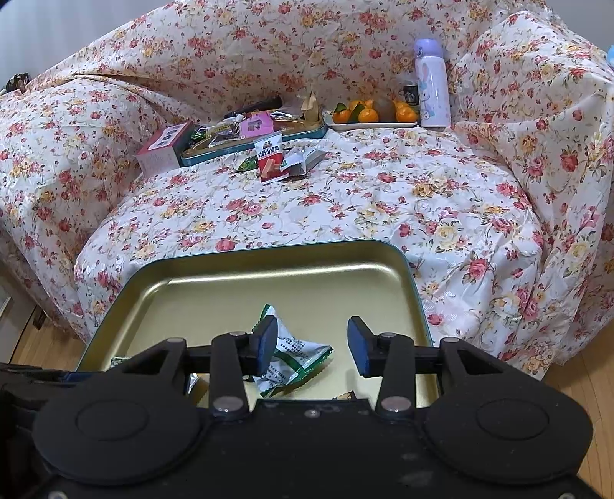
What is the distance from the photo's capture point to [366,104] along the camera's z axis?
0.578m

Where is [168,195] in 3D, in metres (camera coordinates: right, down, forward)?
(-0.254, -0.098, 0.448)

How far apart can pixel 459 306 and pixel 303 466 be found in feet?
0.794

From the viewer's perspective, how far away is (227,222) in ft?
1.171

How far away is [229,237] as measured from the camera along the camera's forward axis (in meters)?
0.327

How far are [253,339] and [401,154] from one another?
0.402 m

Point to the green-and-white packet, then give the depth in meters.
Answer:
(294, 356), 0.201 meters

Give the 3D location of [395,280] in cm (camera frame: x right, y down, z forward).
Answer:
(7.8, 2.7, 26.9)

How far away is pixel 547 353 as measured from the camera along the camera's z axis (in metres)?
0.265

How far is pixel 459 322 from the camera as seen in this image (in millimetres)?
228

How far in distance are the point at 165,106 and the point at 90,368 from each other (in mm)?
622

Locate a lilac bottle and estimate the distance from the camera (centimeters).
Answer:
(432, 87), 45.1 centimeters

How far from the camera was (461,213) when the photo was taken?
296 millimetres

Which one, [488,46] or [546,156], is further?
[488,46]

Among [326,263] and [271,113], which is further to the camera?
[271,113]

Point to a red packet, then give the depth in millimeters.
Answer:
(270, 158), 410 millimeters

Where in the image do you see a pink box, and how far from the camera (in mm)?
[163, 148], 499 mm

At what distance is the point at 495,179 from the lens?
12.74 inches

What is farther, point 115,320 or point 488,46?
point 488,46

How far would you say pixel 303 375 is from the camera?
0.200m

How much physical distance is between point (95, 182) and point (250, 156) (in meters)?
0.325
